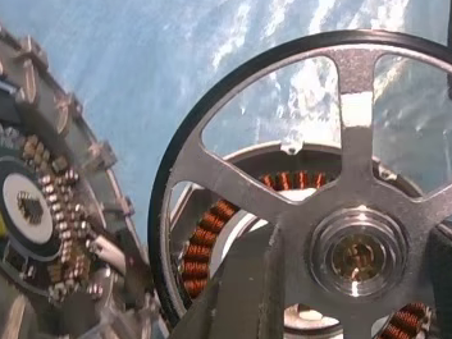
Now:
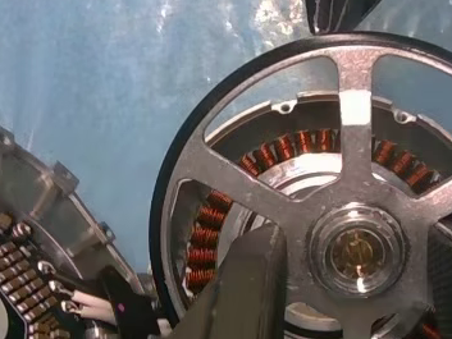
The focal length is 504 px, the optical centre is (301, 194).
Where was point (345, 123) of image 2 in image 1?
moved
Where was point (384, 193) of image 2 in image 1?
moved
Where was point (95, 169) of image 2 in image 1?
[125, 148]
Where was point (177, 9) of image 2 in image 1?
[235, 51]
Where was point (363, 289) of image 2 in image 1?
moved
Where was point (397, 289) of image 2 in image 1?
moved
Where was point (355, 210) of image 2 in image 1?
moved
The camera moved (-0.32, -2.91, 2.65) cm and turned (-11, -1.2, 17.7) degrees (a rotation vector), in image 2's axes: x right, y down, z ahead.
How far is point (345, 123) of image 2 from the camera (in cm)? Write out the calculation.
In image 1: it moved, so can't triangulate
Depth ≈ 10.8 cm
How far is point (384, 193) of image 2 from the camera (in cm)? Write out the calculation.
In image 1: it moved, so can't triangulate
Depth ≈ 10.4 cm
